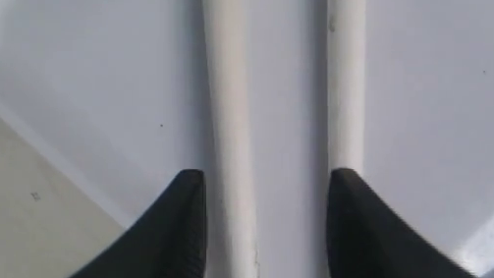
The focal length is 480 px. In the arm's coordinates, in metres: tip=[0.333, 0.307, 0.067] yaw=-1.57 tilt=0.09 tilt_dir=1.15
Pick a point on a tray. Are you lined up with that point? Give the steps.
Tray: at (80, 22)
Spot straight below the gripper: (282, 92)
Offset right in the picture ≈ -0.082 m
Offset up in the picture ≈ 0.025 m
Picture right, in the arm's axes = (cos(yaw), sin(yaw)) = (cos(-1.57), sin(-1.57)) = (0.001, -1.000)
Picture up, in the arm's axes = (-sin(yaw), cos(yaw)) = (1.000, 0.001)
Move = offset right × picture right + offset up × picture up = -0.082 × (0.001, -1.000) + 0.025 × (1.000, 0.001) = (0.025, 0.082) m
New position = tip + move = (0.333, 0.307) + (0.025, 0.082) = (0.358, 0.389) m
Distance to move = √(0.025² + 0.082²) = 0.086 m
Lined up (within 0.02 m)? 0.086 ≥ 0.02, so no
